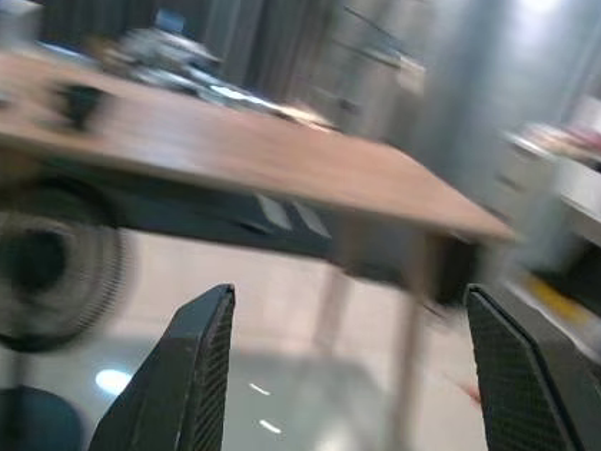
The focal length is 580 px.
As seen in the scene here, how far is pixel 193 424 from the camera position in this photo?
0.076m

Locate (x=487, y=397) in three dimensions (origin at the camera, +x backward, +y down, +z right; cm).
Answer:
(-9.8, 2.9, 3.2)

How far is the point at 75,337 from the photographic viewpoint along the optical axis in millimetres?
969

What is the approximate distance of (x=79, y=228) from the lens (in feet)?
3.237

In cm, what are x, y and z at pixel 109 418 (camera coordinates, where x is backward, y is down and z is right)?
(-7.7, 2.6, -2.6)

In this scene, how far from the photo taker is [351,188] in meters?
1.075

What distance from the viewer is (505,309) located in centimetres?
9.7

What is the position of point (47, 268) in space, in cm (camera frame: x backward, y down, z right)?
(-95.3, 7.1, -42.1)

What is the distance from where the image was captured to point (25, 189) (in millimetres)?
933

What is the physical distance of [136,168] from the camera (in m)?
0.864

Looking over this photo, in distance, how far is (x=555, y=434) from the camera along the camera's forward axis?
0.074 meters

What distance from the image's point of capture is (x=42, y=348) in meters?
0.935

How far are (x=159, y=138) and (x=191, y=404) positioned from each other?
3.166 feet
